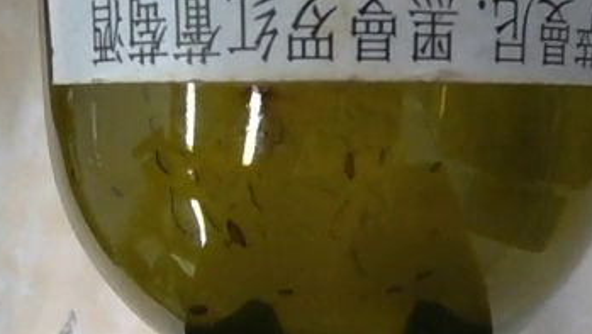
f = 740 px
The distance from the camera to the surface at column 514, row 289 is 92 millimetres.
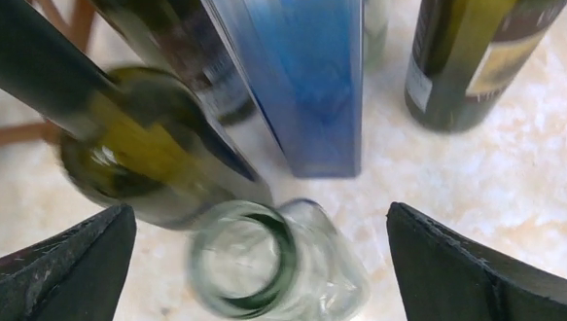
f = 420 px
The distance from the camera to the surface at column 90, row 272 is 111 millimetres.
